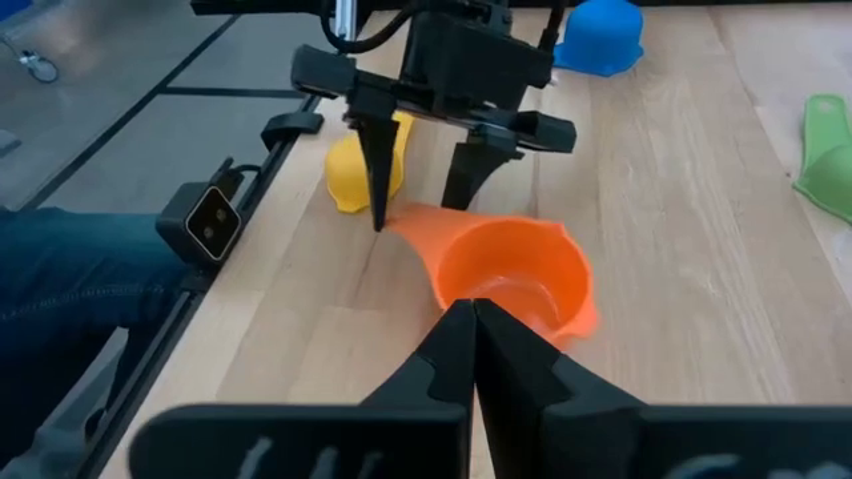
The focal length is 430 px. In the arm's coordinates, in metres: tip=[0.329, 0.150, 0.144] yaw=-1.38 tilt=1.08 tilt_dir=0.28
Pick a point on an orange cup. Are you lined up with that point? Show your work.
Orange cup: at (507, 260)
Where the gripper would land, going straight down: (491, 465)
Error right in the image ≈ 0.021 m
Error up in the image ≈ 0.108 m
Image right, in the arm's axes = (cos(yaw), sin(yaw)) = (cos(-1.38), sin(-1.38)) = (0.190, -0.982)
Image up, in the arm's axes = (-sin(yaw), cos(yaw)) = (0.982, 0.190)
Move = error right × image right + error up × image up = 0.021 × (0.190, -0.982) + 0.108 × (0.982, 0.190) = (0.110, 0.000) m
Target = tip + move = (0.329, 0.150) + (0.110, 0.000) = (0.439, 0.150) m
Distance to move = √(0.110² + 0.000²) = 0.110 m
Lined up (within 0.02 m)? 0.110 ≥ 0.02, so no
